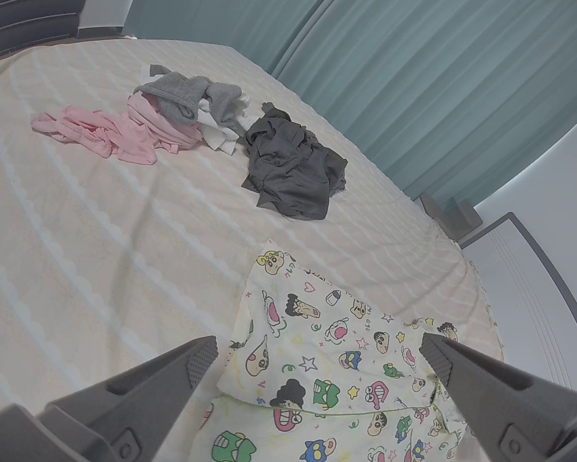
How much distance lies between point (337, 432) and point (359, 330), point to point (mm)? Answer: Around 182 millimeters, point to point.
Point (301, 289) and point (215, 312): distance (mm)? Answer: It's about 151 millimeters.
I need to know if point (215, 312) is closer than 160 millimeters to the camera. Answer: nope
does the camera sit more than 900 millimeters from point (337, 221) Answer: nope
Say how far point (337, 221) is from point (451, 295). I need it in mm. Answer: I'd say 514 millimeters.
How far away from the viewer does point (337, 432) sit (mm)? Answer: 238 millimeters or so.
